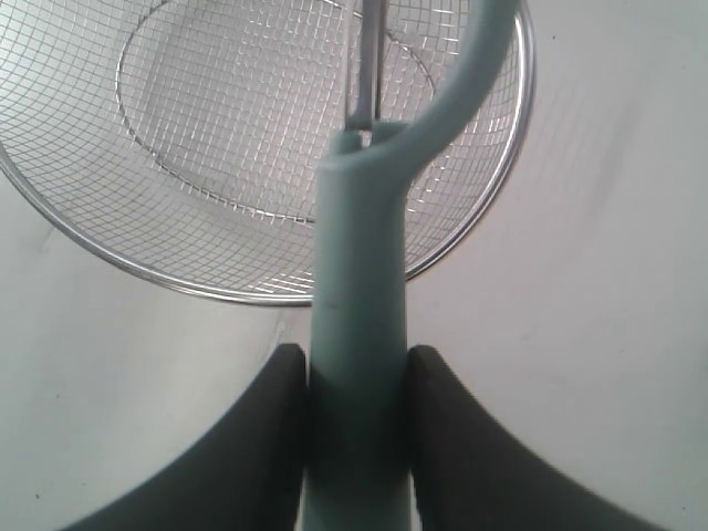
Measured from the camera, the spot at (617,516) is sixty-one millimetres away.
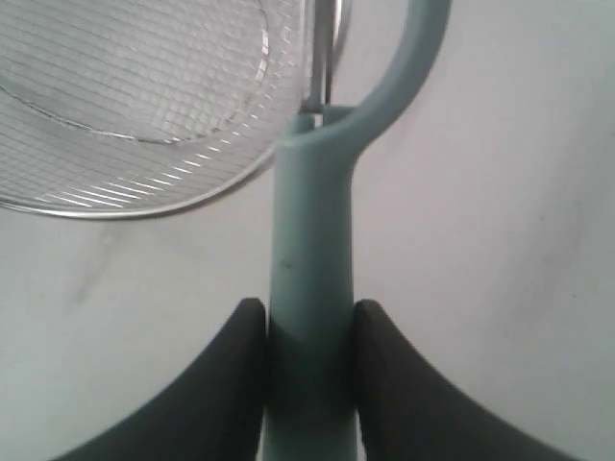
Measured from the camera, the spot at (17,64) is two hundred ninety-four millimetres away.
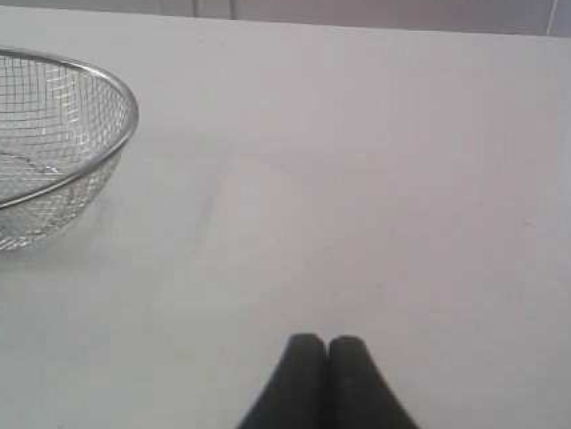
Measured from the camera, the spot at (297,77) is six hundred two millimetres away.
